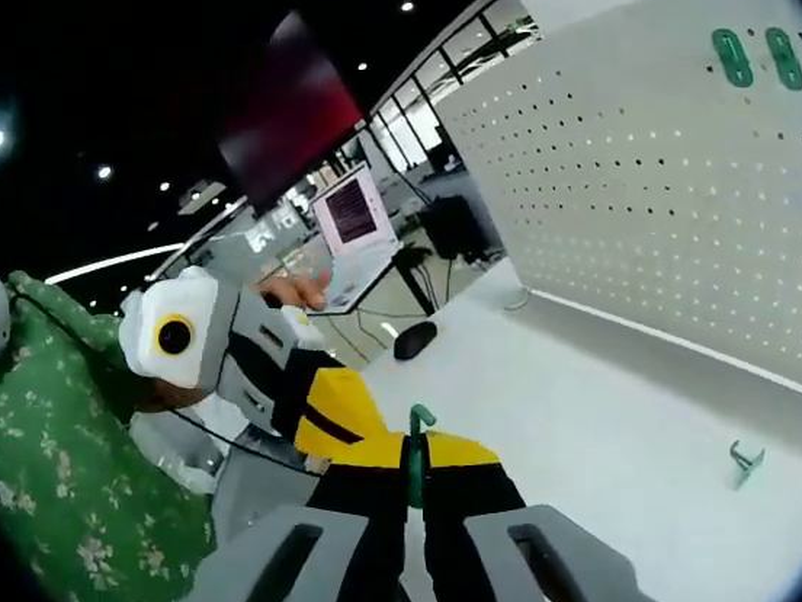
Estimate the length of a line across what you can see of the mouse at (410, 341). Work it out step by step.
Actual size ≈ 9.9 cm
Endpoints: (395, 357), (431, 321)
Size in pixels = sqrt((431 - 395)^2 + (357 - 321)^2) = 51 px
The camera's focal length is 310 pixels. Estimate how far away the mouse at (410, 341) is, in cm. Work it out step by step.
Depth = focal length * actual size / size in pixels = 310 * 9.9 / 51 = 60.2 cm
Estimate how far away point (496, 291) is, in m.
0.61
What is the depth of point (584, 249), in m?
0.36
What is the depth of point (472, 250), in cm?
266.8
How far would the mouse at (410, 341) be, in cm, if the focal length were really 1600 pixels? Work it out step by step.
Depth = focal length * actual size / size in pixels = 1600 * 9.9 / 51 = 310.6 cm
